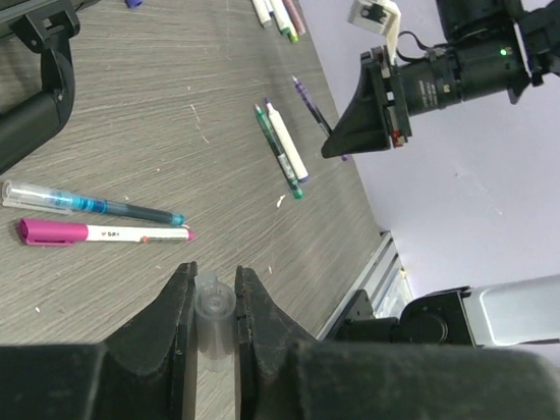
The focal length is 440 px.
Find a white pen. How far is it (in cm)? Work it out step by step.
Position in the image: (285, 140)
Endpoints: (266, 98), (305, 181)
Size in pixels = √((305 - 266)² + (181 - 98)²) = 92 px
Physical size ≈ 11.0 cm
Distance from the camera = focal length × physical size / size in pixels = 440 × 11.0 / 92 = 52.6 cm
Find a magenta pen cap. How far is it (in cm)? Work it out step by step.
Position in the image: (42, 233)
Endpoints: (18, 231), (87, 233)
Size in pixels = √((87 - 18)² + (233 - 231)²) = 69 px
Physical size ≈ 4.1 cm
Distance from the camera = focal length × physical size / size in pixels = 440 × 4.1 / 69 = 26.1 cm
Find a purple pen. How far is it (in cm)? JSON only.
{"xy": [300, 87], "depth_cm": 61.8}
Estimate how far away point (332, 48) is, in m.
0.703
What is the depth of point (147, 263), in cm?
32.1
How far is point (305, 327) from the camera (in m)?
0.478
